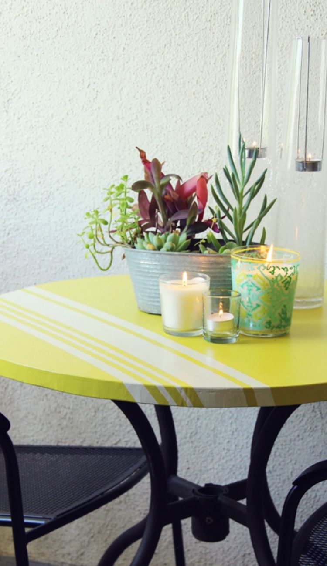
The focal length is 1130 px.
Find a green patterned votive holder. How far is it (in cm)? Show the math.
Location: (264, 288)
Opposite edges: (262, 245), (267, 337)
Apparent size = √((267 - 262)² + (337 - 245)²) = 92 px
Real size ≈ 11.7 cm
Distance = focal length × real size / apparent size = 1130 × 11.7 / 92 = 143.7 cm
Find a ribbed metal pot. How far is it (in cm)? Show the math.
Location: (172, 264)
Opposite edges: (131, 277), (229, 265)
Apparent size = √((229 - 131)² + (277 - 265)²) = 99 px
Real size ≈ 13.5 cm
Distance = focal length × real size / apparent size = 1130 × 13.5 / 99 = 154.1 cm
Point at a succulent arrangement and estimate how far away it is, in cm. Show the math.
Location: (177, 211)
Opposite edges: (80, 234), (274, 200)
Apparent size = √((274 - 80)² + (234 - 200)²) = 197 px
Real size ≈ 27.3 cm
Distance = focal length × real size / apparent size = 1130 × 27.3 / 197 = 156.6 cm
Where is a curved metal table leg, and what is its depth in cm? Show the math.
Location: (266, 492)
Opposite edges: (259, 410), (277, 533)
Apparent size = √((277 - 259)² + (533 - 410)²) = 124 px
Real size ≈ 20.7 cm
Distance = focal length × real size / apparent size = 1130 × 20.7 / 124 = 188.6 cm
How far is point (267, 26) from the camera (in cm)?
159.7
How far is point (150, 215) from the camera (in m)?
1.580
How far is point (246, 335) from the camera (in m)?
1.461
